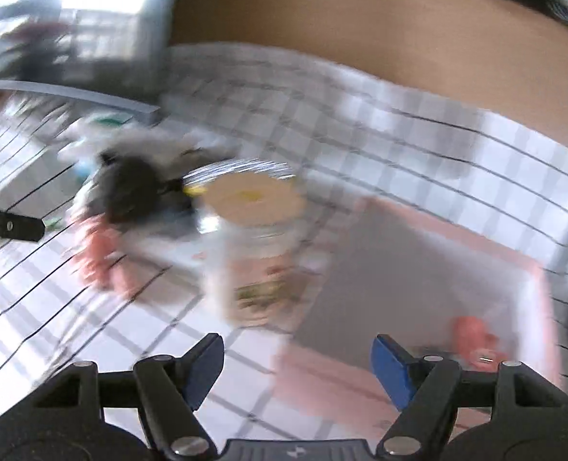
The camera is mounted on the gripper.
The depth at the spot at x=564, y=30 is 264 mm.
From the lens, the spot at x=535, y=252 is about 360 mm away.
Compared with the spot at x=400, y=27, the spot at x=277, y=41 is farther from the lens by 69 mm.
The depth gap between the spot at x=422, y=281 and the farther spot at x=464, y=156 is 53 mm.
Seen from the camera, the spot at x=442, y=160 lies at a depth of 401 mm.
The spot at x=564, y=30 and the spot at x=442, y=160 are 235 mm apart.
